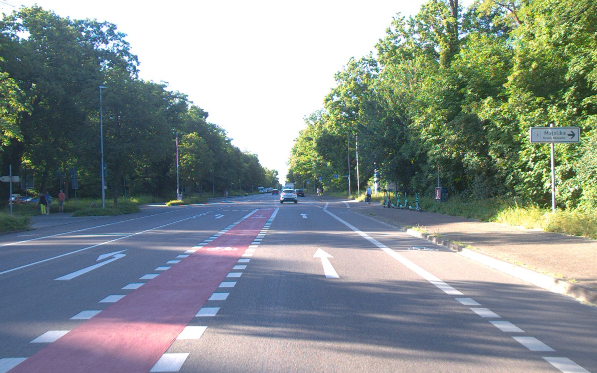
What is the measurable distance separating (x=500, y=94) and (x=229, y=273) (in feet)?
67.1

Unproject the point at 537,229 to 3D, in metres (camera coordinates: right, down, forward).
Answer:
(7.47, 1.27, 16.75)

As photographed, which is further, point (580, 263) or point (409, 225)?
point (409, 225)

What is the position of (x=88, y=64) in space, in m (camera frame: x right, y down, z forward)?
(-18.29, -10.09, 47.16)

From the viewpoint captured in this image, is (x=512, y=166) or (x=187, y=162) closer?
(x=512, y=166)

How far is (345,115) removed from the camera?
77.6 meters

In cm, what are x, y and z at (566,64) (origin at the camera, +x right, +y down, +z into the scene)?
(1185, -513, 2371)

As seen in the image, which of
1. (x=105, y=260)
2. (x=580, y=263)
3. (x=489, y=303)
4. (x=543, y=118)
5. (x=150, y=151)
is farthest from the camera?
(x=150, y=151)

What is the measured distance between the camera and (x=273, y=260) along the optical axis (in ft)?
38.3

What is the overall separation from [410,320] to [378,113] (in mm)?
38939

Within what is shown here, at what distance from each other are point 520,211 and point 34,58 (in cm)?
3518

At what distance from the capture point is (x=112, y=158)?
38.4 metres

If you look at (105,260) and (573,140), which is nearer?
(105,260)

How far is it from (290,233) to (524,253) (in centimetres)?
863

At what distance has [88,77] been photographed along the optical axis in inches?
1715

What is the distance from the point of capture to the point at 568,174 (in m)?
19.6

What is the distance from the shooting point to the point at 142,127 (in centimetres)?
3989

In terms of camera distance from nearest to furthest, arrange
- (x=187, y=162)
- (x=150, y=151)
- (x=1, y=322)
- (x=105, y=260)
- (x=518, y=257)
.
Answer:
(x=1, y=322), (x=518, y=257), (x=105, y=260), (x=150, y=151), (x=187, y=162)

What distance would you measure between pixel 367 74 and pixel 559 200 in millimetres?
60467

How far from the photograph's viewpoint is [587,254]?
1116cm

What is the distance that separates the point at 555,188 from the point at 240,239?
11835 millimetres

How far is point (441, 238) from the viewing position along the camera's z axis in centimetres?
1591

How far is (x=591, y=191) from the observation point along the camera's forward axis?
16748 millimetres
